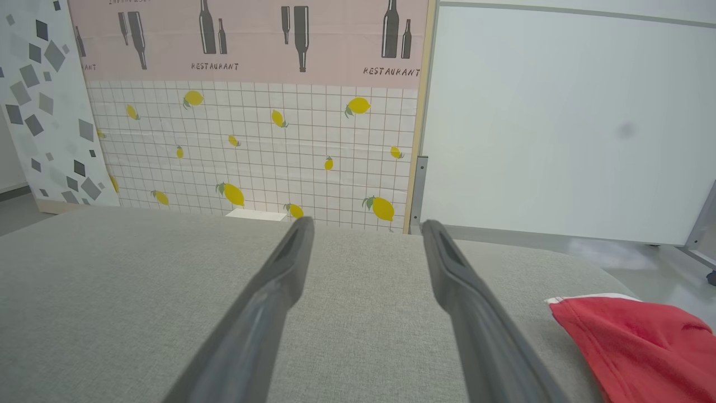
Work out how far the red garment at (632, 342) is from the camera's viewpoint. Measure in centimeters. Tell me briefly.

Maybe 22.7cm.

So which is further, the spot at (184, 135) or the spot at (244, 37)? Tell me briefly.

The spot at (184, 135) sits farther back.

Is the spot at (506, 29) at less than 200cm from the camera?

Yes.

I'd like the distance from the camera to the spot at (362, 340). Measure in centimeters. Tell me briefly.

Its depth is about 27.6cm.

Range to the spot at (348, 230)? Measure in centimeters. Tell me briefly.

I'd say 50.8cm.

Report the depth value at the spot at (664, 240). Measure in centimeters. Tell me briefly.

About 100.7cm.

